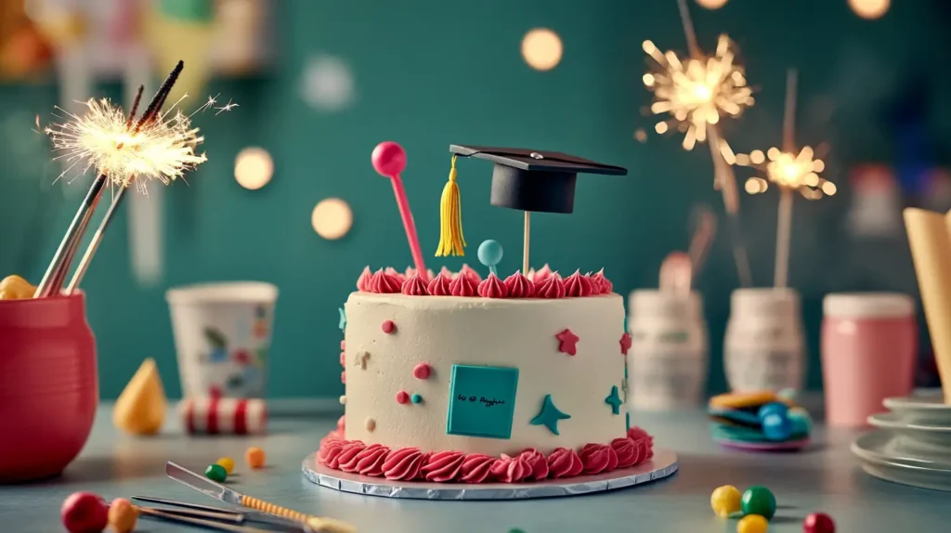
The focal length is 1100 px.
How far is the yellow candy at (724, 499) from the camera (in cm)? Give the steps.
Opposite edges: (726, 484), (726, 518)
Real size ≈ 5.3 cm
Size in pixels = 518 - 484 = 34 px
Depth = focal length · real size / size in pixels = 1100 · 5.3 / 34 = 171.5 cm
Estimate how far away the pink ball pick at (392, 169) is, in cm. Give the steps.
Opposite edges: (381, 141), (427, 278)
Real size ≈ 27.3 cm
Size in pixels = √((427 - 381)² + (278 - 141)²) = 145 px
Depth = focal length · real size / size in pixels = 1100 · 27.3 / 145 = 207.1 cm
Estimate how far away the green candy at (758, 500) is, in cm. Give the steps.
Opposite edges: (740, 504), (777, 504)
Real size ≈ 5.6 cm
Size in pixels = 777 - 740 = 37 px
Depth = focal length · real size / size in pixels = 1100 · 5.6 / 37 = 166.5 cm
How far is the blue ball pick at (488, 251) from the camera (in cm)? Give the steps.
Opposite edges: (490, 239), (490, 266)
Real size ≈ 5.3 cm
Size in pixels = 266 - 239 = 27 px
Depth = focal length · real size / size in pixels = 1100 · 5.3 / 27 = 215.9 cm
